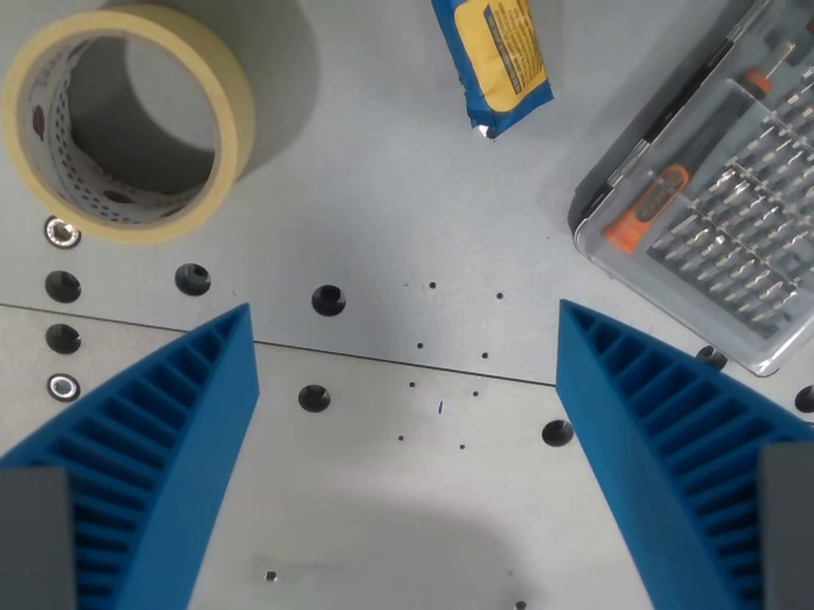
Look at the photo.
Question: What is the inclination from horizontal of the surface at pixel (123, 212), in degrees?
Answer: approx. 89°

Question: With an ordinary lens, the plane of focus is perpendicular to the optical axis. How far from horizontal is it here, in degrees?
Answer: approx. 24°

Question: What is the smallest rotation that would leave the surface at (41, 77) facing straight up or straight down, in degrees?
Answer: approx. 88°

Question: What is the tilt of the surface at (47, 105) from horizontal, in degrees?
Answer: approx. 88°

